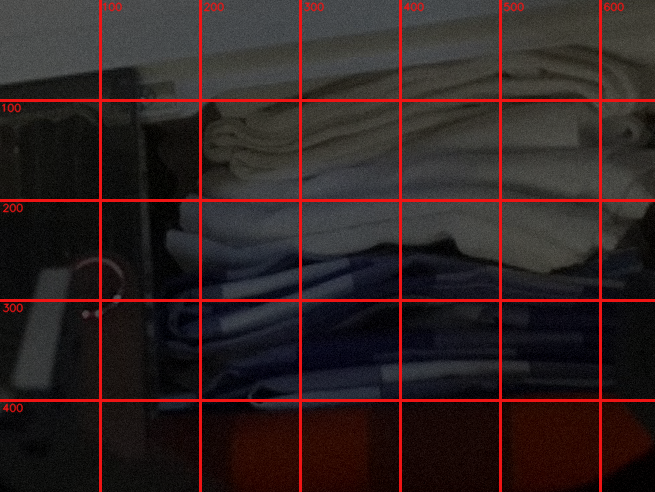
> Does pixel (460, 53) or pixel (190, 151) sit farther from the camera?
pixel (190, 151)
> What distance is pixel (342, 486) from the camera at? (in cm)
31 centimetres
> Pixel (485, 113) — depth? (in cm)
33 centimetres
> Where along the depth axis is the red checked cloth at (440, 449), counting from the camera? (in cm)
31 centimetres
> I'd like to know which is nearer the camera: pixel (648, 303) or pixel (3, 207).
pixel (648, 303)
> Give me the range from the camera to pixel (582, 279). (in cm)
33 centimetres
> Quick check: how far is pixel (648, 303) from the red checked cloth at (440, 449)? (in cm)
16 centimetres
